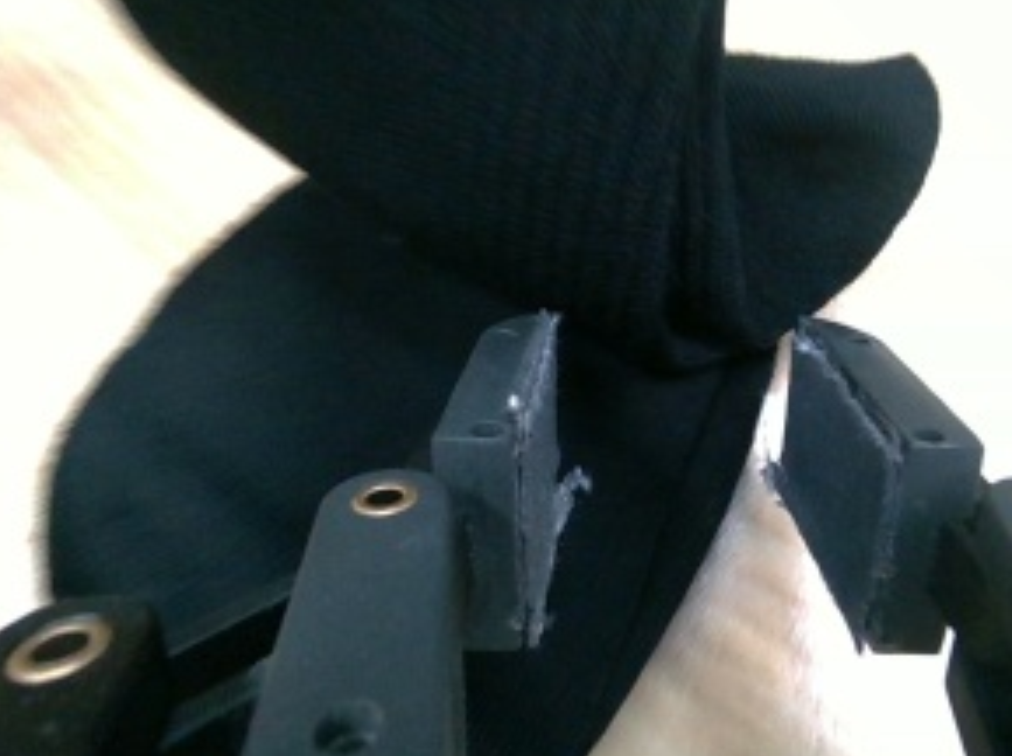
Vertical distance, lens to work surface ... 11.1 cm
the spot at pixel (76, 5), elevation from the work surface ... 0.0 cm
